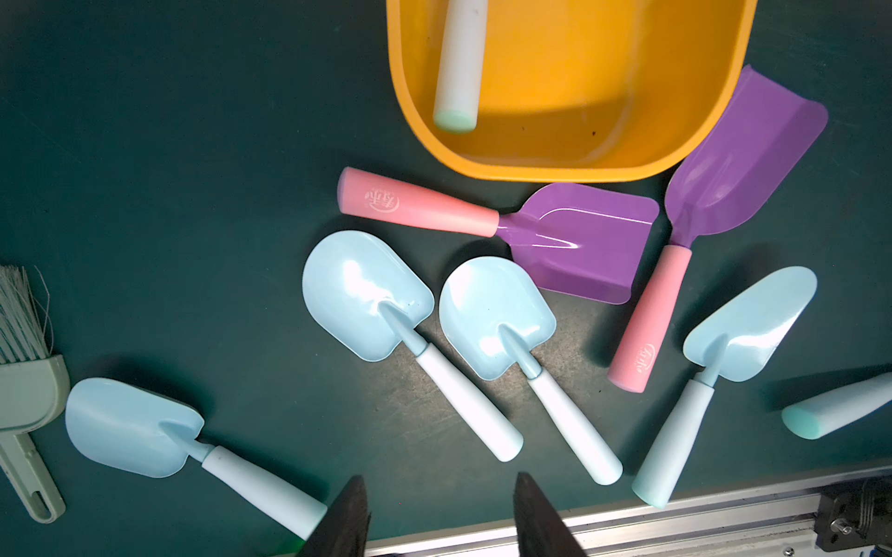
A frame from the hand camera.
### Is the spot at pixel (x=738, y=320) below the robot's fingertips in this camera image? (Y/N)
N.

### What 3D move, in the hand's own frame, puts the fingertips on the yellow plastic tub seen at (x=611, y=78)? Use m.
0.109 metres right, 0.113 metres up, 0.174 metres forward.

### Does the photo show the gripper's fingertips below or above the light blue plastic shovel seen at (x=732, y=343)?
Below.

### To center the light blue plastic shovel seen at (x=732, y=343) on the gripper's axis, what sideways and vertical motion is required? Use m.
0.233 metres right, 0.058 metres down.

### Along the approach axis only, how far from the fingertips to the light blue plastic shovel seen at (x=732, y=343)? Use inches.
5.6 inches.

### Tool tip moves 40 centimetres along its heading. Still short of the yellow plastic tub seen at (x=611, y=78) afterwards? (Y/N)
N.

